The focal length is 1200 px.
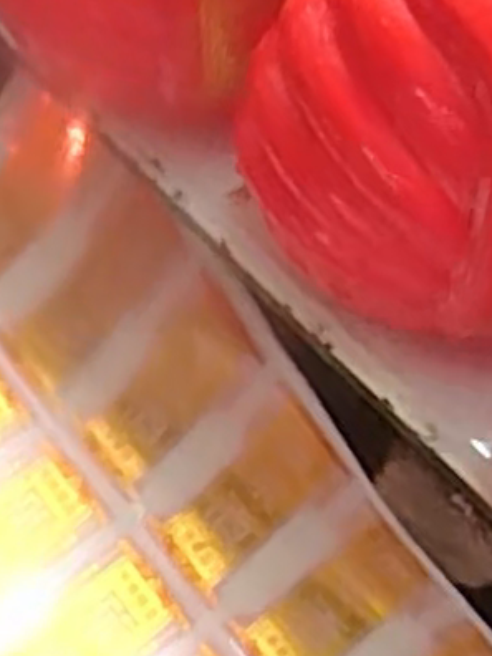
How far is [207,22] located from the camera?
0.998ft

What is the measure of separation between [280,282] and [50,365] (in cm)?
14.0

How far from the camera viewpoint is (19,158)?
447mm

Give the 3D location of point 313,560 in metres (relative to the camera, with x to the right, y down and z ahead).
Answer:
(0.023, 0.079, 0.410)

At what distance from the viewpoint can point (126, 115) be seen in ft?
1.127

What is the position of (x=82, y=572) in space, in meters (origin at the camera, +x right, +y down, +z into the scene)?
(-0.057, 0.086, 0.426)

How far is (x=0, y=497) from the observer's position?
1.429ft

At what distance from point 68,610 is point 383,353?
0.165 m

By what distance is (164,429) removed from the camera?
0.431 meters

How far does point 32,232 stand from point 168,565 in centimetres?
13.2

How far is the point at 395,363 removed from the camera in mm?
326

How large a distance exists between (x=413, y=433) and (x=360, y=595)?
114 millimetres

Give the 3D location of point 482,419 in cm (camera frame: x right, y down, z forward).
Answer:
(6.3, 2.4, 31.6)

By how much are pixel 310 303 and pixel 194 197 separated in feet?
0.156

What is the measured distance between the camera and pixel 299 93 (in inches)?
10.84

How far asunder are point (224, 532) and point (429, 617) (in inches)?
3.10

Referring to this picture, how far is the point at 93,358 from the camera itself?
0.439m

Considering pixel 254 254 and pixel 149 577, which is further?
pixel 149 577

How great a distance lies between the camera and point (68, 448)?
1.449 ft

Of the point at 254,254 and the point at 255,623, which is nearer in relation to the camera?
the point at 254,254
